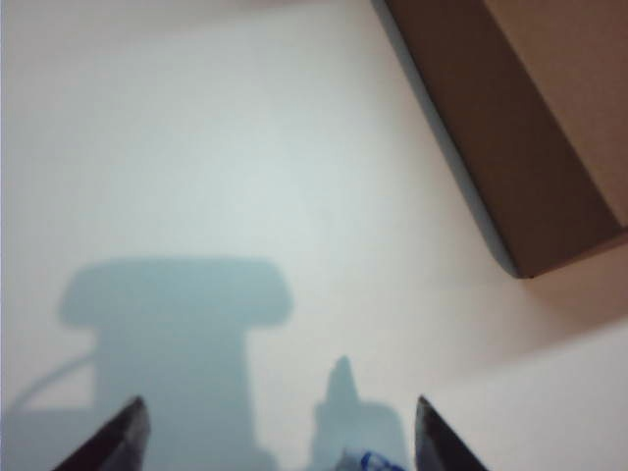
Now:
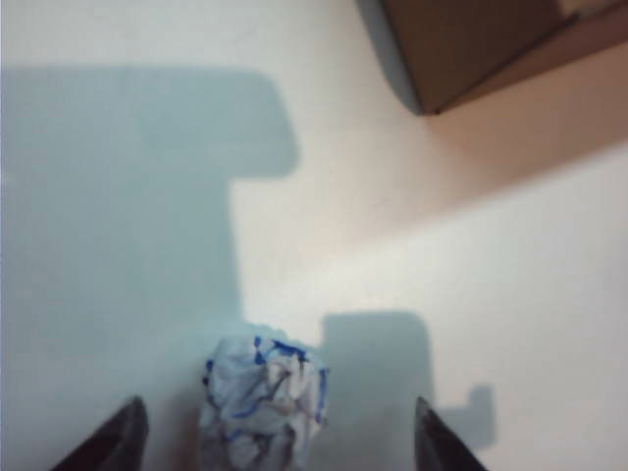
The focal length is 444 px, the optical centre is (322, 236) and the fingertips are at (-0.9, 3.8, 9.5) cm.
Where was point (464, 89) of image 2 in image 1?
[557, 260]
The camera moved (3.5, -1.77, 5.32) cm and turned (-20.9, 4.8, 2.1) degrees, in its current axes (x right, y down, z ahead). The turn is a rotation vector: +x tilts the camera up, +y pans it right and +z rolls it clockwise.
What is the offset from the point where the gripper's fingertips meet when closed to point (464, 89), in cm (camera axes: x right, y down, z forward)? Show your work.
Same point in image 1: (557, 260)
Lens distortion: small
With the camera's turn undone = (557, 260) rotated by (20.9, -4.8, -2.1) degrees = (519, 87)
Shift in x = 519 - 464 = 55 px
Pixels from centre = 519 - 322 = 197 px
Depth = (focal length * move right - pixels from centre * move ahead) / shift = (444 * 3.5 - 197 * 5.32) / 55 = (1554 - 1048.04) / 55 = 505.96 / 55 = 9.2 cm
Right of the camera = (x - centre x) * depth / focal length = (464 - 322) * 9.2 / 444 = 2.9 cm
Down from the camera = (y - centre y) * depth / focal length = (89 - 236) * 9.2 / 444 = -3.0 cm
Offset = (right, down, depth) - fingertips = (2.9, -3.0, 9.2) - (-0.9, 3.8, 9.5) = (3.8, -6.8, -0.3) cm
If I closed now, would that point be between the fingertips? no
